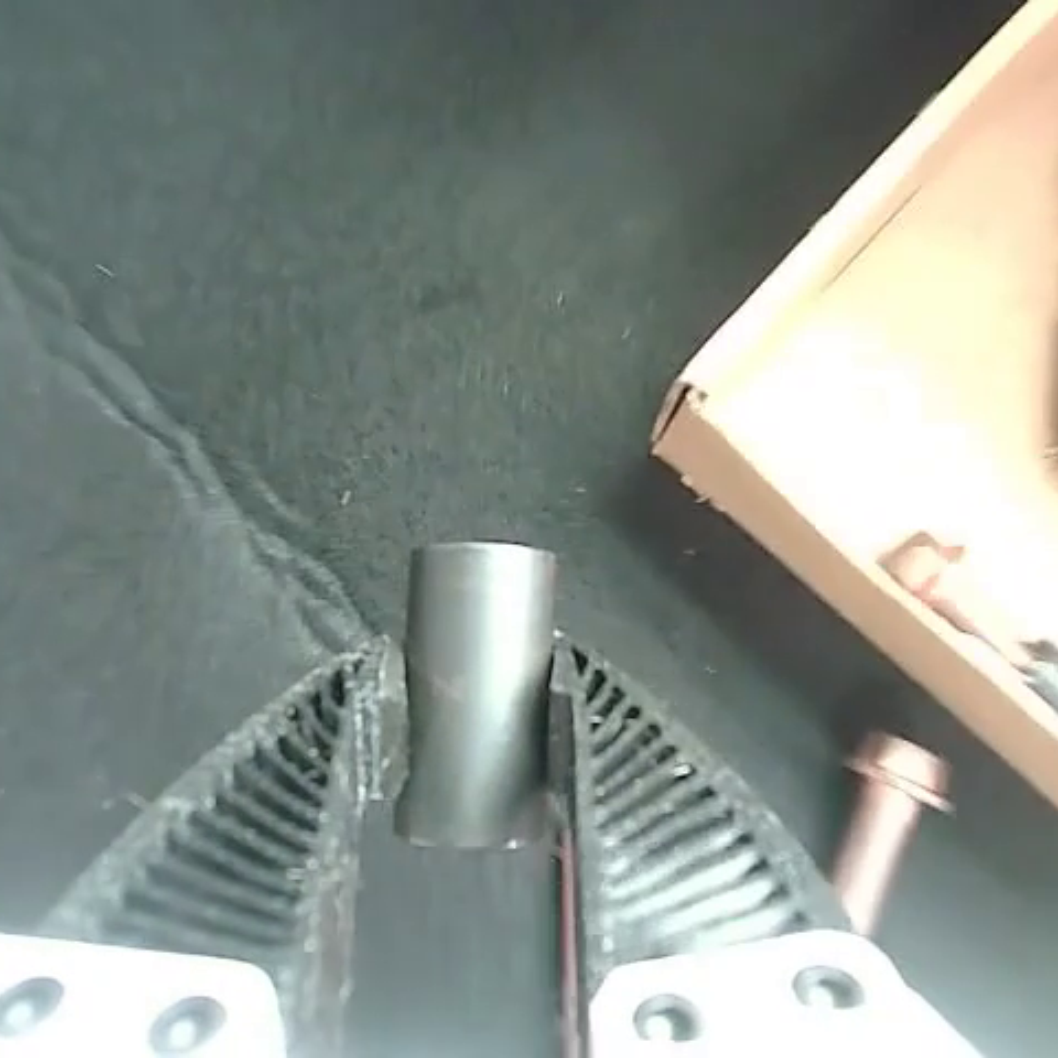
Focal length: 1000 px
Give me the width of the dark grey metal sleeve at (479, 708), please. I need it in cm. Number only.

1.8

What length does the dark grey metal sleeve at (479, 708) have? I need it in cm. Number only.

3.8

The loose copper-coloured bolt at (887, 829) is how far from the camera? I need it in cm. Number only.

21.1

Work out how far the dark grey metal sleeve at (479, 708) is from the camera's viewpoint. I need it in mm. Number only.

125

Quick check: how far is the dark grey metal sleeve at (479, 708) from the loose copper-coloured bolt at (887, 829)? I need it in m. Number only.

0.127

